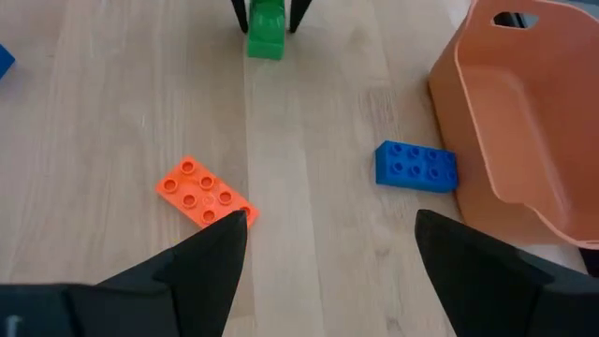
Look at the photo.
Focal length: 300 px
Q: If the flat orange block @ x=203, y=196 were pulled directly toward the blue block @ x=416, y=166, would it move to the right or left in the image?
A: Right
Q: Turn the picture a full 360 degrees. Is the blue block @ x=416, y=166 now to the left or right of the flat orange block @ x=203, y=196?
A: Right
